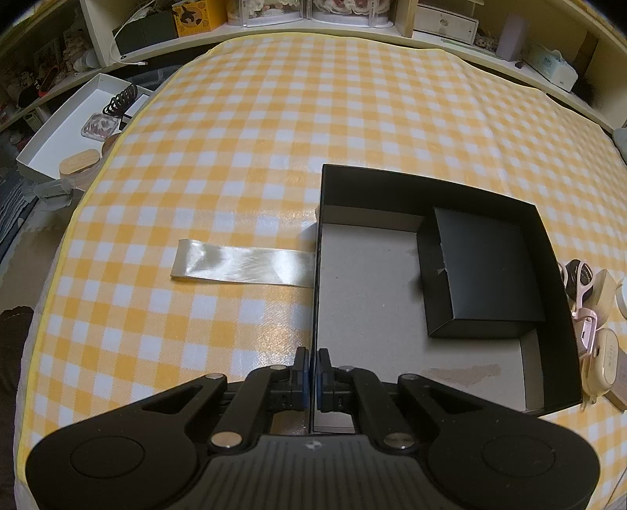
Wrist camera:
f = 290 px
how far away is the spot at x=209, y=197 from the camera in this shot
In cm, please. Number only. 25.6
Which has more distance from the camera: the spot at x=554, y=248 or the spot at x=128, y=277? spot at x=554, y=248
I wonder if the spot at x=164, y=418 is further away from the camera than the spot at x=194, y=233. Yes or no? no
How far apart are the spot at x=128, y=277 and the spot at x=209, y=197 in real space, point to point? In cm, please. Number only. 10.6
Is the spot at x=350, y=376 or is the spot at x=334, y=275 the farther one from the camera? spot at x=334, y=275
